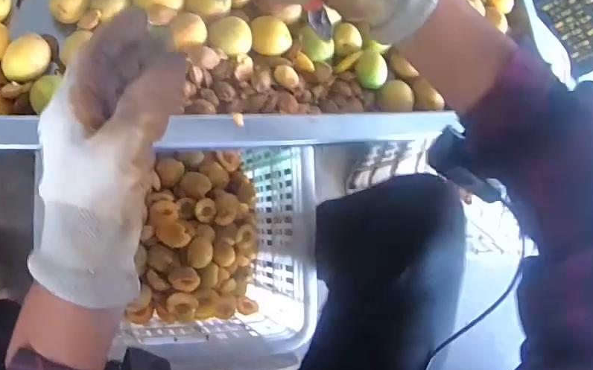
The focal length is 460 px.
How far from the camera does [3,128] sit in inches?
11.79

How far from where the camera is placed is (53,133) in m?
0.212

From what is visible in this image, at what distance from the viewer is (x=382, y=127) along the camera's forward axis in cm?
46.8

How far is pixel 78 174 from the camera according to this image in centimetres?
20.1

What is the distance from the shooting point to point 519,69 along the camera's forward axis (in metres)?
0.257

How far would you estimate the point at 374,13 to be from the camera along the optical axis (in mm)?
263

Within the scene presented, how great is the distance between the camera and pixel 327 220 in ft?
2.093

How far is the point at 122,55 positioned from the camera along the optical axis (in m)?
0.256

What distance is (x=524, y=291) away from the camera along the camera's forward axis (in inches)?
11.71
